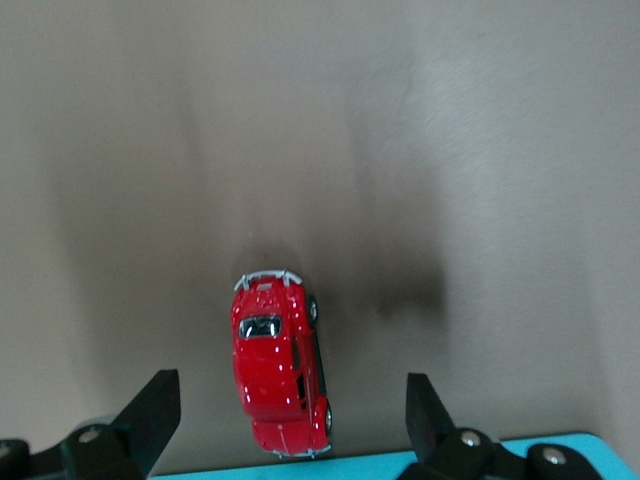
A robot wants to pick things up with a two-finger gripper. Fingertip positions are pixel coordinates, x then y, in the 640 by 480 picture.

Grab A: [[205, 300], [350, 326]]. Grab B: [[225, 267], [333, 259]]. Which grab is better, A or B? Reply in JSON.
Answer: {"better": "A", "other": "slips"}

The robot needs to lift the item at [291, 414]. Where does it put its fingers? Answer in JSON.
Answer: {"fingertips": [[220, 369], [356, 369]]}

